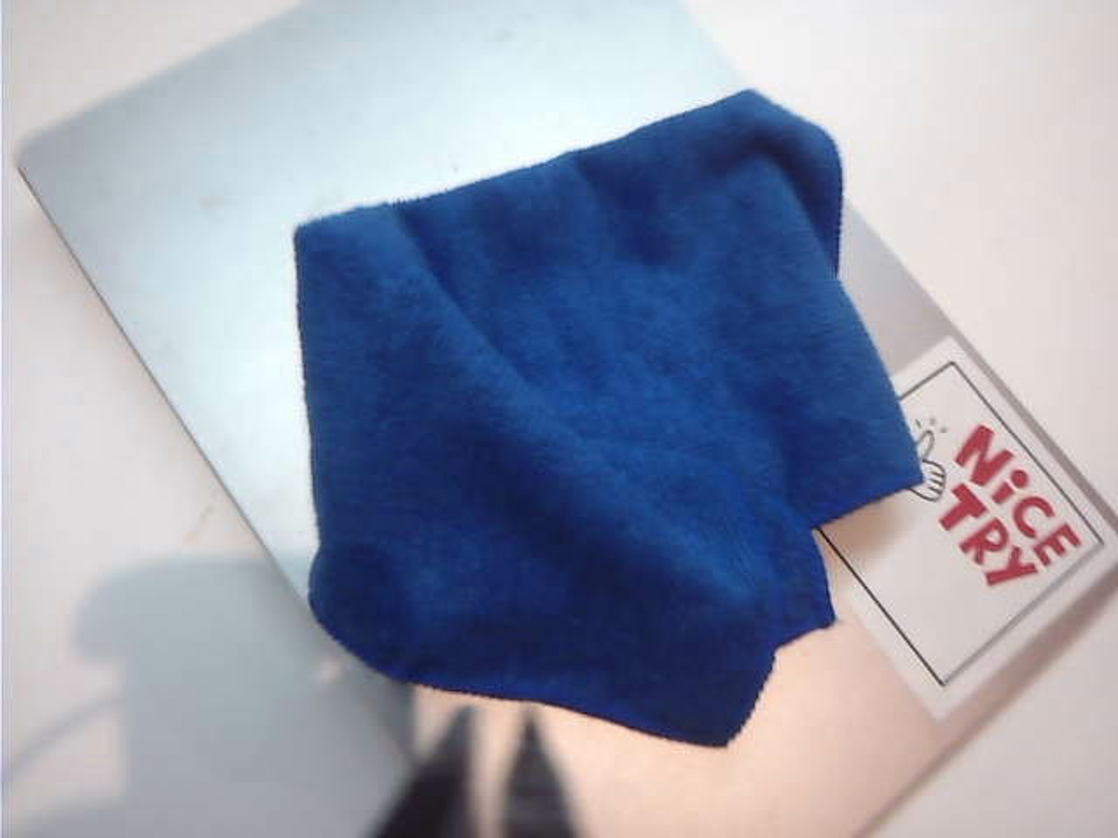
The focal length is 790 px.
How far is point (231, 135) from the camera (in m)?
0.269
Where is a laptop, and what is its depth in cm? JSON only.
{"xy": [262, 173], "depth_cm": 26.7}
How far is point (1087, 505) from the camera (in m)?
0.266
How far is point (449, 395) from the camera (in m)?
0.195
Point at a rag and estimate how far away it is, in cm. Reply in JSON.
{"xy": [577, 454], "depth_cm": 19.5}
